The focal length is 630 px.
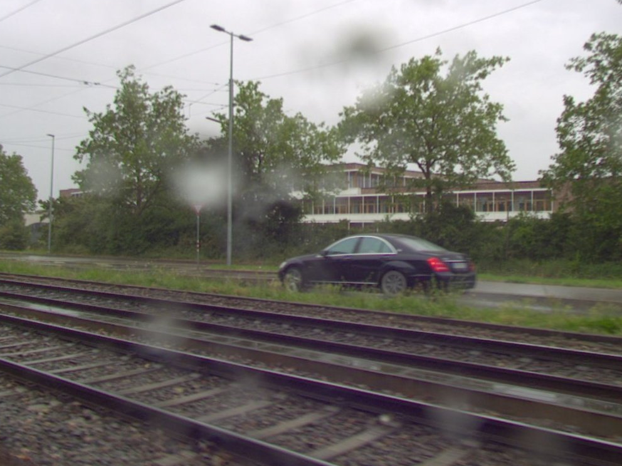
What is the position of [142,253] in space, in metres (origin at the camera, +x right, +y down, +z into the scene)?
(-12.29, 1.47, 45.79)

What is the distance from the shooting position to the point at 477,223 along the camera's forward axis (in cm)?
3456

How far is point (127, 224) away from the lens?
46417 mm

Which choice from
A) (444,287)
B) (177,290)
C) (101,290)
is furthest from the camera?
(101,290)

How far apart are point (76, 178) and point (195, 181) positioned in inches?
352

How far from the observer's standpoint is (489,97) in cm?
3415

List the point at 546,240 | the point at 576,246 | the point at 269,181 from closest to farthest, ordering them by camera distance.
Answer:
the point at 576,246, the point at 546,240, the point at 269,181

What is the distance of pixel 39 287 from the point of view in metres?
17.8

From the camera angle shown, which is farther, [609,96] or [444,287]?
[609,96]

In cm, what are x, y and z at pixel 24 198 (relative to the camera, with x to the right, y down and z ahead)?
(-3542, -421, 7739)

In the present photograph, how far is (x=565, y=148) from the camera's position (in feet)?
106

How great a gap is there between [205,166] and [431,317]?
40.0 m

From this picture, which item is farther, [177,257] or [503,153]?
[177,257]

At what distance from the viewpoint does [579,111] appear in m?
31.3

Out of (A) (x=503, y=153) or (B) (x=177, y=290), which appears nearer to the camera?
(B) (x=177, y=290)

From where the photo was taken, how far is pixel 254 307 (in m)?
12.2

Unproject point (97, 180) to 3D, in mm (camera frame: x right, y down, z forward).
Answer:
(-15211, -3644, 44514)

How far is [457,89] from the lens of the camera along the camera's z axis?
31762 millimetres

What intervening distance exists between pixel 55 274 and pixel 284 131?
21.7m

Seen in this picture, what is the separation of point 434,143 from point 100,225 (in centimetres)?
3179

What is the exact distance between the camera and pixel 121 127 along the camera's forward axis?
4523 centimetres

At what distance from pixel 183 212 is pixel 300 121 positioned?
14.6 meters

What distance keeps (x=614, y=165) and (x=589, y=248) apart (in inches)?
175
